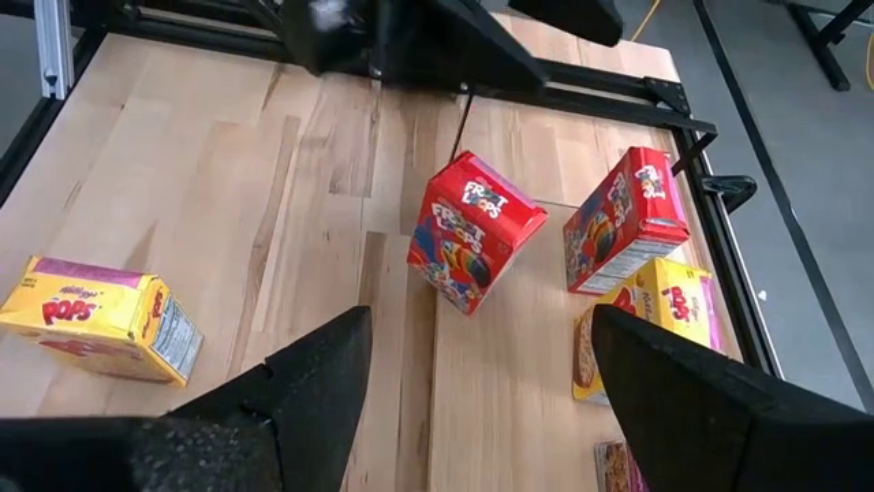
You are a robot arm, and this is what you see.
### I want to know the distance between the gripper fingertips and the yellow cereal box near (101, 313). Answer in mm.
247

### How far is the red box near (481, 219) from the end of the gripper fingers in mm?
176

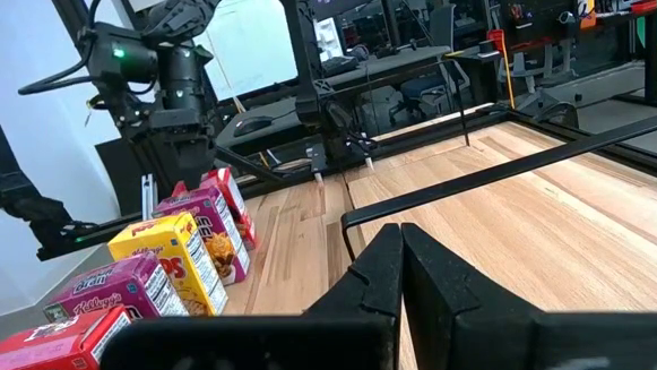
### I want to know the distance between the gripper fingertips and the yellow box near (166, 235). Answer in mm.
332

### How far is the red box near (57, 350) from the end of the gripper fingers in mm?
240

